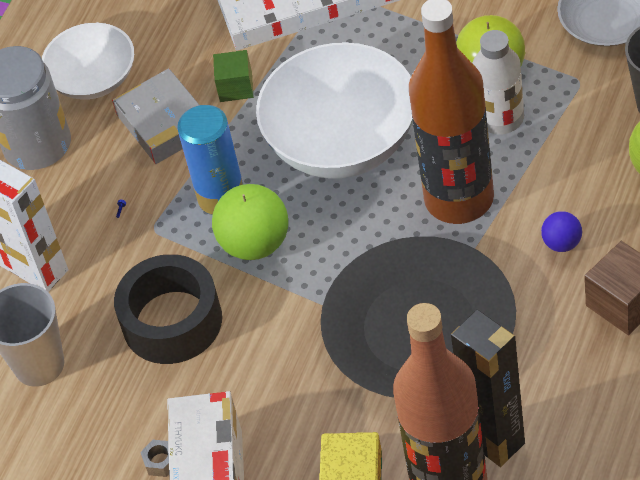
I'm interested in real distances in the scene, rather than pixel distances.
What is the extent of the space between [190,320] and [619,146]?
0.510m

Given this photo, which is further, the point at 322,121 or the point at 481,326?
the point at 322,121

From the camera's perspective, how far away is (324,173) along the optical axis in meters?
2.357

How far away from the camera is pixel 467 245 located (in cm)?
231.7

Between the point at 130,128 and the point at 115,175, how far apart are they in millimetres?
59

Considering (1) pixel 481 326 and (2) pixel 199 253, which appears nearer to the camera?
(1) pixel 481 326

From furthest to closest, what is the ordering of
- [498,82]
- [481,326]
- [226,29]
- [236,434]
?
1. [226,29]
2. [498,82]
3. [236,434]
4. [481,326]

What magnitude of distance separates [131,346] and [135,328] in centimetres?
3.9

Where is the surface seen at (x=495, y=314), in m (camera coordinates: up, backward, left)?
(-0.077, -2.272, -0.181)

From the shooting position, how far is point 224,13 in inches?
101.49

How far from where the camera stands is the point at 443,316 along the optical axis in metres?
2.289

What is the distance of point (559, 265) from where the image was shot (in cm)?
231.4

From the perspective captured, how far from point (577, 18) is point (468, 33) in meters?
0.150

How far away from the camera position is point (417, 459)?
207.2 centimetres

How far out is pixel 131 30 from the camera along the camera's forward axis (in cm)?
258.4

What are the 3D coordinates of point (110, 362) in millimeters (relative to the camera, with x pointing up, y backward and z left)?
(-128, -2311, 220)

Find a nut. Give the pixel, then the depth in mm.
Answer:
[152,452], 2230 mm

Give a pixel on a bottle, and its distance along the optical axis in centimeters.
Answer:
(500, 82), 235.4 centimeters

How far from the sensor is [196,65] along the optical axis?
8.331 feet
